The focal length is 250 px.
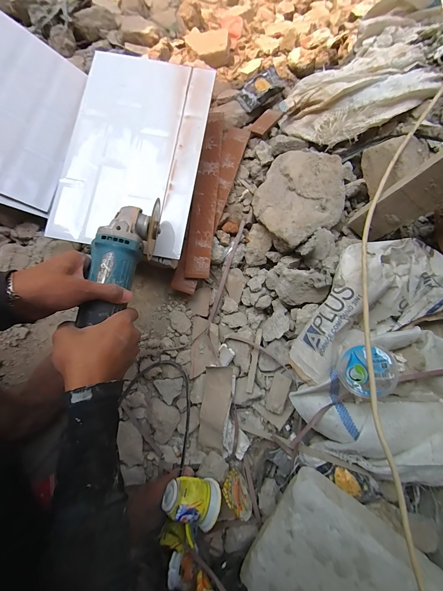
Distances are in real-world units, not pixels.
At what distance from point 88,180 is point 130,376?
0.397 metres

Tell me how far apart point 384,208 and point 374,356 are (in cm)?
23.9

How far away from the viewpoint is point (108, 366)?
0.971ft

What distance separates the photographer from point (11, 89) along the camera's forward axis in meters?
0.484

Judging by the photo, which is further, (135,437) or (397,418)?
(135,437)

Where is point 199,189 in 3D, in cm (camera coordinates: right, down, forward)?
(-4.6, -23.0, 53.2)

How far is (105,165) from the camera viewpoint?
0.472 metres

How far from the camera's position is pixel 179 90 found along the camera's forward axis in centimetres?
48.6

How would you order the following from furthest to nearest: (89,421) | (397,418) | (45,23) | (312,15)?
1. (312,15)
2. (45,23)
3. (397,418)
4. (89,421)

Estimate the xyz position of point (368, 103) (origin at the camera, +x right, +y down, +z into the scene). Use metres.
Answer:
(0.267, -0.349, 0.449)

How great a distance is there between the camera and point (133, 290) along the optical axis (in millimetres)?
541

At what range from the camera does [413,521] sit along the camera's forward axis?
40.9 centimetres

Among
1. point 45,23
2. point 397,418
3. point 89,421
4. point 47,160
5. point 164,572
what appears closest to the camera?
point 89,421

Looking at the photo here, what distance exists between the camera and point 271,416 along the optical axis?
48.9 centimetres

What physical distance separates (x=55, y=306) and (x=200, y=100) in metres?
0.460

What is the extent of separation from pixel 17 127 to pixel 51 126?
2.52 inches

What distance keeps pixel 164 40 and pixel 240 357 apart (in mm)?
939

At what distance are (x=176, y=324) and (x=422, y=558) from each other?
19.61 inches

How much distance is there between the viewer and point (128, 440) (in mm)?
494

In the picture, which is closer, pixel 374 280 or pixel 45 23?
pixel 374 280

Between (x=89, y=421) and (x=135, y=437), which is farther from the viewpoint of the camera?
(x=135, y=437)

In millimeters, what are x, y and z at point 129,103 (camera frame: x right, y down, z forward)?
(-182, -378, 486)

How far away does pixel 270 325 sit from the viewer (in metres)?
0.484
